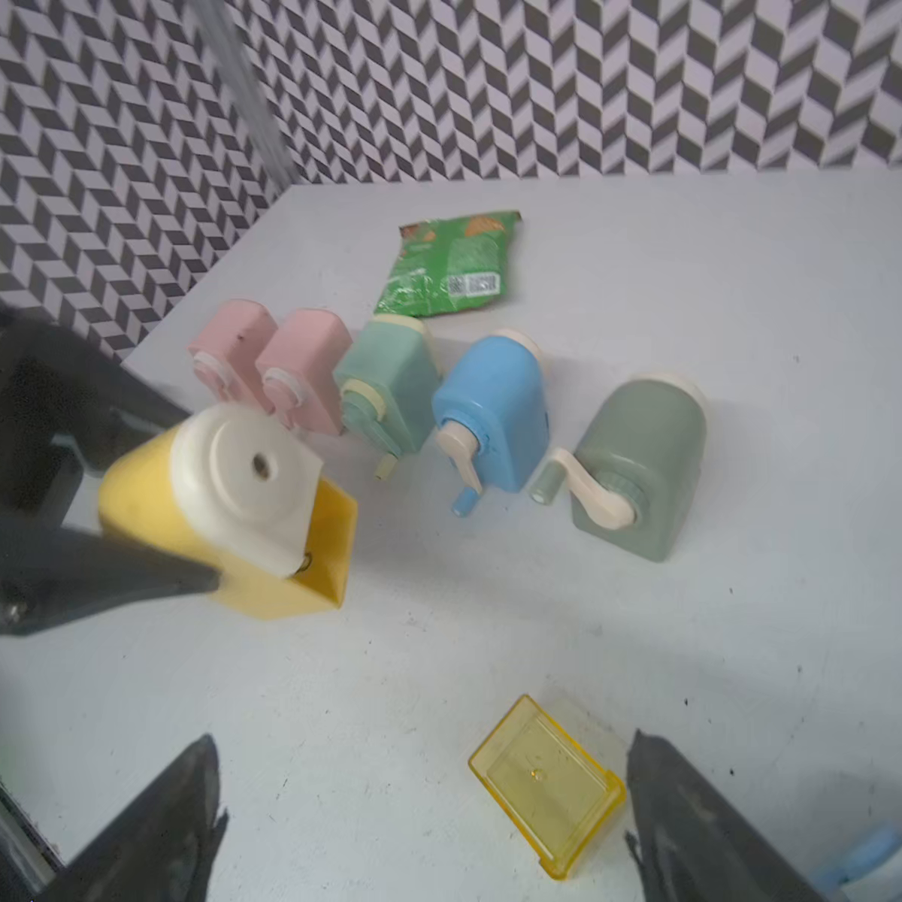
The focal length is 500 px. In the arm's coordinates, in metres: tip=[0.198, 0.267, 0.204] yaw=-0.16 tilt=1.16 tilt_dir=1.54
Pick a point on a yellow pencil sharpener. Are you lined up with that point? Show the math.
Yellow pencil sharpener: at (219, 493)
Where the gripper would land if lowered vertically: (516, 848)
Gap right in the picture: about -0.064 m
Gap up in the picture: about 0.075 m
Picture right, in the arm's axes = (cos(yaw), sin(yaw)) = (cos(-0.16), sin(-0.16)) = (0.987, -0.159)
Picture up, in the arm's axes = (-sin(yaw), cos(yaw)) = (0.159, 0.987)
Move = gap right * picture right + gap up * picture up = -0.064 * (0.987, -0.159) + 0.075 * (0.159, 0.987) = (-0.051, 0.084) m
Goal = tip + move = (0.198, 0.267) + (-0.051, 0.084) = (0.147, 0.351) m
Distance to move = sqrt((-0.051)^2 + 0.084^2) = 0.098 m
Lined up (within 0.02 m)? 0.098 >= 0.02, so no
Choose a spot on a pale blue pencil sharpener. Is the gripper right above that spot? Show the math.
Pale blue pencil sharpener: at (490, 411)
Where the gripper would land if lowered vertically: (516, 848)
Gap right in the picture: about 0.023 m, ignoring height (the point only appears left of the landing spot because of the viewpoint)
Gap up in the picture: about 0.193 m
Picture right, in the arm's axes = (cos(yaw), sin(yaw)) = (cos(-0.16), sin(-0.16)) = (0.987, -0.159)
Picture up, in the arm's axes = (-sin(yaw), cos(yaw)) = (0.159, 0.987)
Move = gap right * picture right + gap up * picture up = 0.023 * (0.987, -0.159) + 0.193 * (0.159, 0.987) = (0.053, 0.187) m
Goal = tip + move = (0.198, 0.267) + (0.053, 0.187) = (0.251, 0.454) m
Distance to move = sqrt(0.053^2 + 0.187^2) = 0.194 m
Lined up (within 0.02 m)? 0.194 >= 0.02, so no
